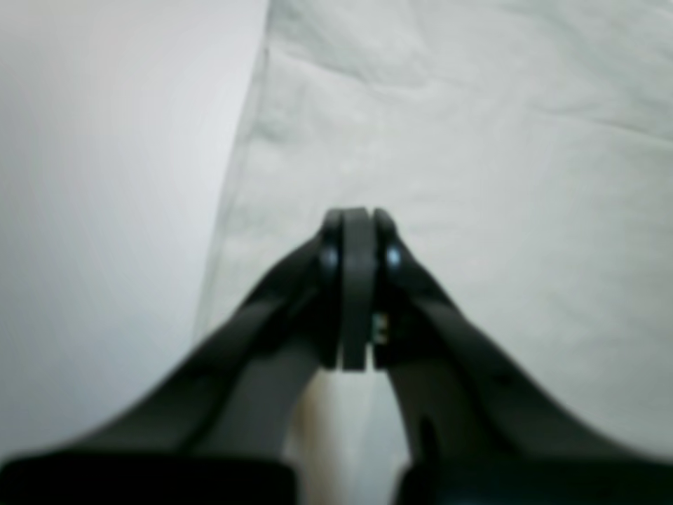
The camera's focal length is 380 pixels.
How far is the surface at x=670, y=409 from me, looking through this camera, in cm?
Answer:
around 21.6 cm
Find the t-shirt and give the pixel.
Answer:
x=524, y=176
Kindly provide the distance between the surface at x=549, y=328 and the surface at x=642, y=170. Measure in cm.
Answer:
around 11.8 cm
